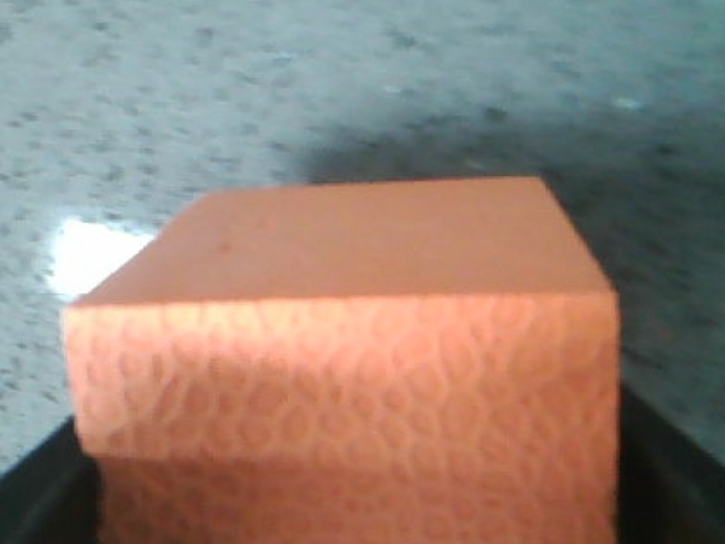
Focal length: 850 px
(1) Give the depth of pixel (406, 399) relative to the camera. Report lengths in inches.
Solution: 3.8 in
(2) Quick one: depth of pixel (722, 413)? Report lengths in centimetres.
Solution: 17.0 cm
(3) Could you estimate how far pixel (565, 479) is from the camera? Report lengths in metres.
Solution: 0.097 m
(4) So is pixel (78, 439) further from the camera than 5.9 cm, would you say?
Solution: yes
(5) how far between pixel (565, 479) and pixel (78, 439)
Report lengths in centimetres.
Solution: 5.4 cm
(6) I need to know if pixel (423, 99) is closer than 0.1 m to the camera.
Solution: no
